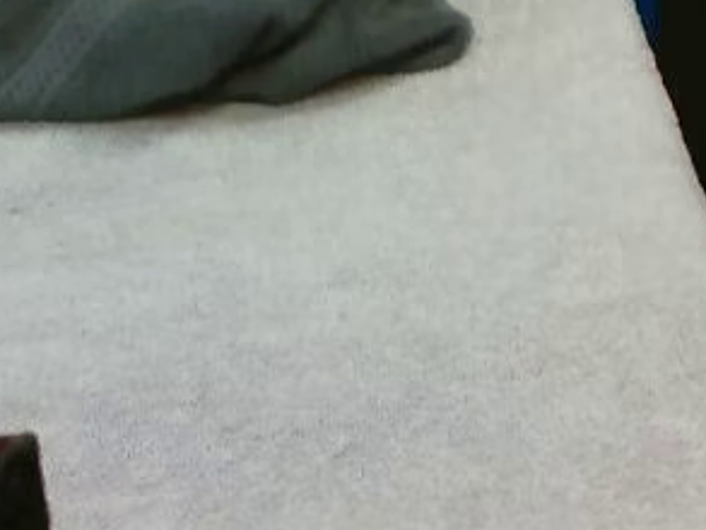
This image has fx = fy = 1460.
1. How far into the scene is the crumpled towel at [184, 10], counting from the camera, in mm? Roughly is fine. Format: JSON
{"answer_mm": 670}
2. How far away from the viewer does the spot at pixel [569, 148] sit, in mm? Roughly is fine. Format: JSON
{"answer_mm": 652}
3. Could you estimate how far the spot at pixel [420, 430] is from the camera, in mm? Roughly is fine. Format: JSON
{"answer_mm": 534}
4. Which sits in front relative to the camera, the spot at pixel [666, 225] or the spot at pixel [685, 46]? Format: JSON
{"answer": "spot at pixel [666, 225]"}
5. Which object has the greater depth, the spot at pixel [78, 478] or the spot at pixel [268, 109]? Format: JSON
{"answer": "spot at pixel [268, 109]"}
